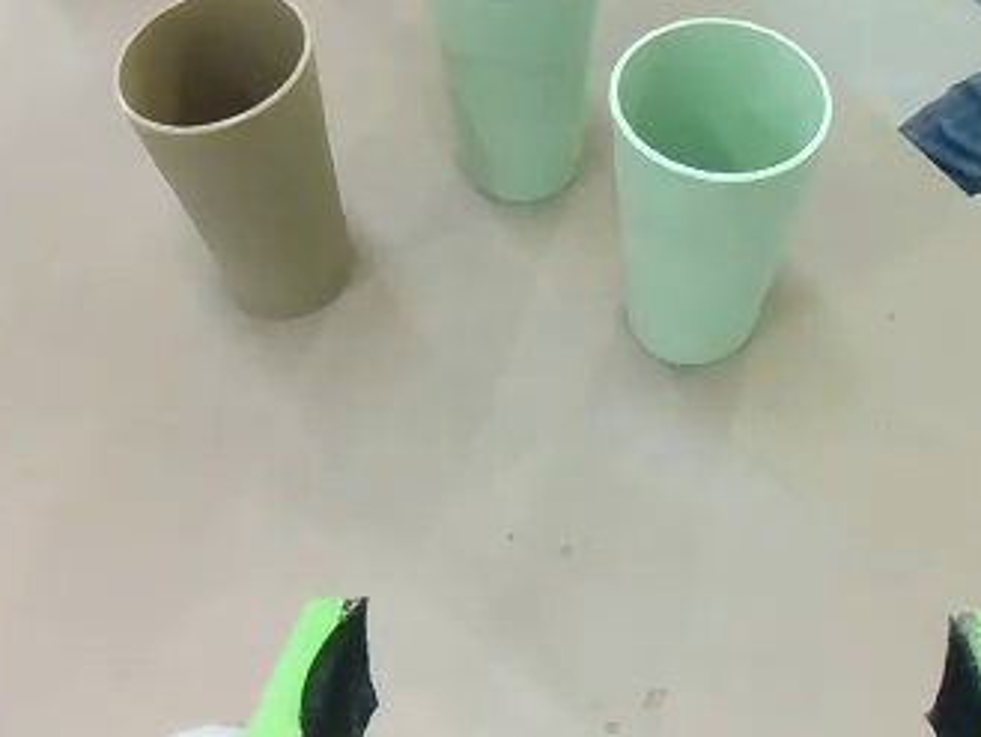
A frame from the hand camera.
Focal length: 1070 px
Q1. Find the depth of the mint cup at <720, 105>.
A) 464 mm
B) 134 mm
C) 249 mm
D) 72 mm
A1. A

Q2. Find the depth of the tan-brown cup at <216, 76>.
A) 484 mm
B) 225 mm
A2. A

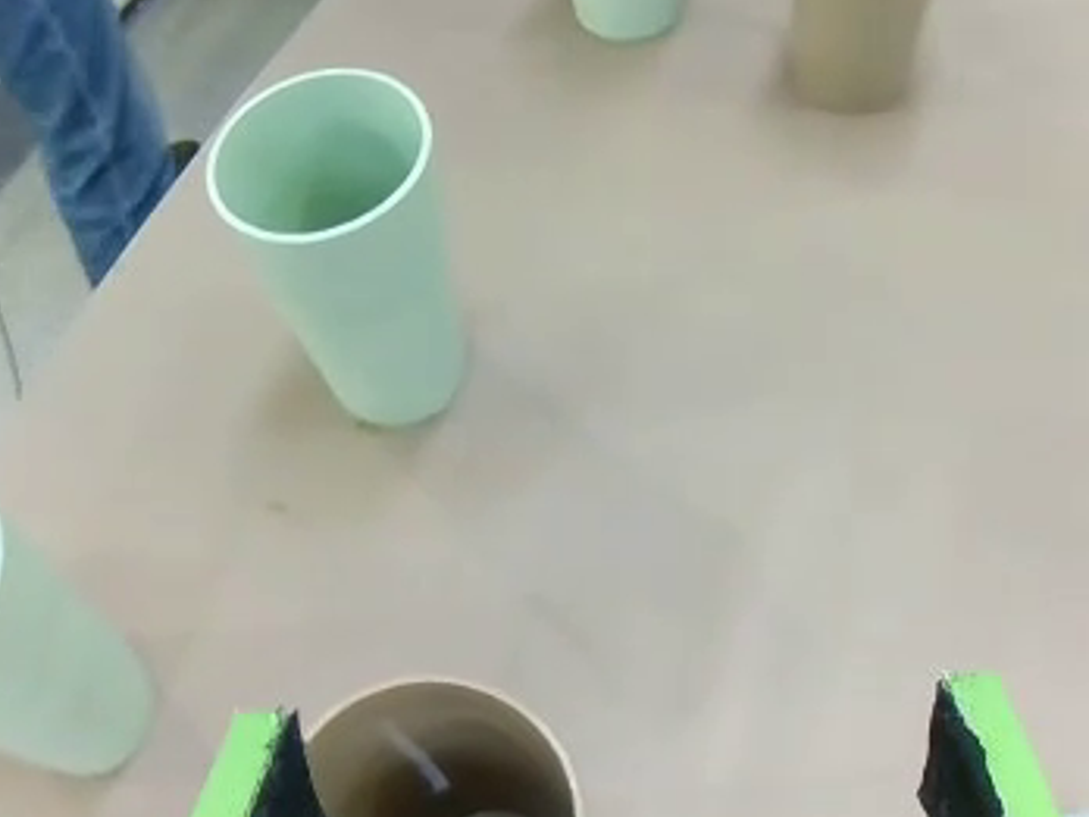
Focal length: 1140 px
Q3. Find the depth of the tan-brown cup at <858, 4>.
A) 534 mm
B) 935 mm
A3. A

Q4. Find the depth of the mint cup at <323, 183>.
A) 1408 mm
B) 683 mm
C) 981 mm
D) 476 mm
A4. D

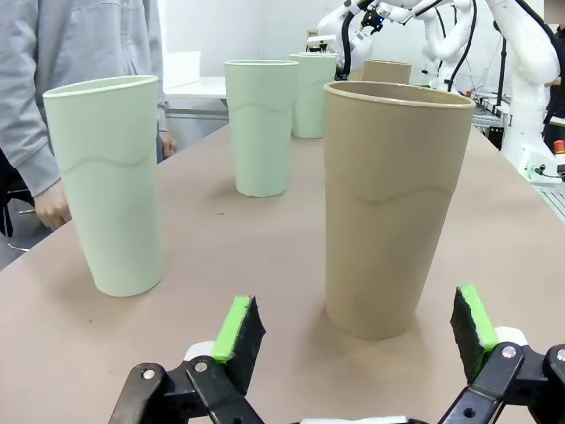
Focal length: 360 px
Q5. Find the depth of the mint cup at <260, 86>.
A) 373 mm
B) 629 mm
A5. A

Q6. Find the depth of the tan cup at <379, 71>.
A) 195 mm
B) 602 mm
C) 343 mm
D) 1058 mm
A6. B

